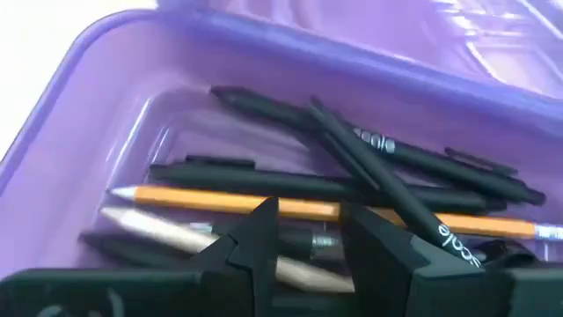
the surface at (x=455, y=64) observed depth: 13.9 cm
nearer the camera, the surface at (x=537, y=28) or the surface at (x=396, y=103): the surface at (x=396, y=103)
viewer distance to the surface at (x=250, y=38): 11.0 cm
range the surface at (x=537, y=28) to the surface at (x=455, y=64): 5.1 cm
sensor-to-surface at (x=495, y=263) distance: 10.3 cm
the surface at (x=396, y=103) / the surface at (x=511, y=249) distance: 7.0 cm
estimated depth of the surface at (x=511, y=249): 10.6 cm
